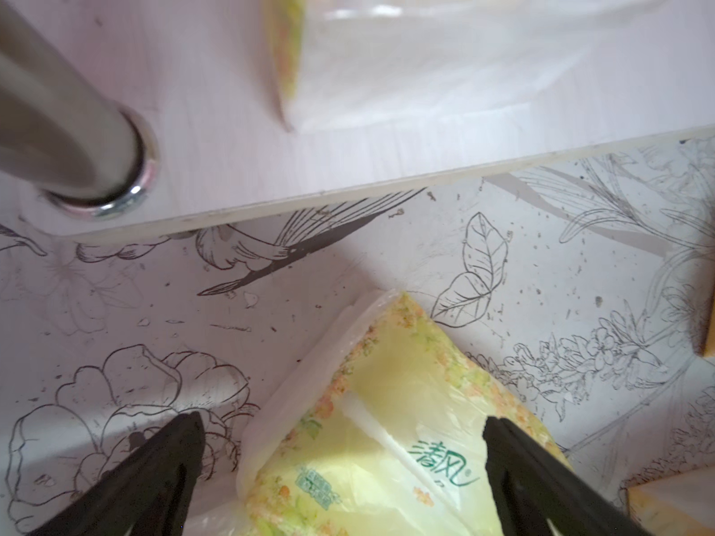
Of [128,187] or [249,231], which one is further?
[249,231]

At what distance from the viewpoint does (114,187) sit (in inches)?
2.89

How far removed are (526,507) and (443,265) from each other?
0.102 m

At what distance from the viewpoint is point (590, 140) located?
111 millimetres

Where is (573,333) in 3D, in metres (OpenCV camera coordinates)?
(0.126, 0.036, 0.182)

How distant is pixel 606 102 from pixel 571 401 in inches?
5.84

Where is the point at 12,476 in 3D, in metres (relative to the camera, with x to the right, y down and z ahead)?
(-0.140, 0.079, 0.117)

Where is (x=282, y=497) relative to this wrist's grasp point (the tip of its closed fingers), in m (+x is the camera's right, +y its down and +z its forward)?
(-0.022, 0.027, 0.010)

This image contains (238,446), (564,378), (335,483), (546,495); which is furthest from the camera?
(564,378)

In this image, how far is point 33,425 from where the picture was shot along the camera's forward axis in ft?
0.390

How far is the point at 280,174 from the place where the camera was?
3.31 inches

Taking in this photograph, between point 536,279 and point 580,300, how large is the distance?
0.104 feet

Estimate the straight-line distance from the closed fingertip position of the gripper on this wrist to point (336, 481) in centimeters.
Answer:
2.8

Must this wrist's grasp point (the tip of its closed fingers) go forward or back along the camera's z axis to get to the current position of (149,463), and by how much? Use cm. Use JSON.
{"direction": "back", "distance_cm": 2.6}

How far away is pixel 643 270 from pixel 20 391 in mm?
331

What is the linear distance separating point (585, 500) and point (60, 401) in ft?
0.597

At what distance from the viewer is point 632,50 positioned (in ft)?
0.381

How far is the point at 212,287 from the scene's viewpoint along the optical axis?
137 millimetres

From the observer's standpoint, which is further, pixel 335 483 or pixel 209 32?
pixel 335 483

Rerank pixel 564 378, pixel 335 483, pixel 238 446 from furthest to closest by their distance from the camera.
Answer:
pixel 564 378
pixel 238 446
pixel 335 483

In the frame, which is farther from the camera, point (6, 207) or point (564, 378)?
point (564, 378)

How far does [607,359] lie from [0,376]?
304 mm

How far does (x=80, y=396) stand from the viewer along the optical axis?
123 millimetres

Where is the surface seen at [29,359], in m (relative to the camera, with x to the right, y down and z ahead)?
(-0.137, 0.036, 0.120)

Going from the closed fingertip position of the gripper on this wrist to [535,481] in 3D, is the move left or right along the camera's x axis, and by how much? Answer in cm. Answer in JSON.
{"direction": "right", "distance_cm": 4.8}

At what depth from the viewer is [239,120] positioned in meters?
0.082

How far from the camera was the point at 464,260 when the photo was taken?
0.168 metres
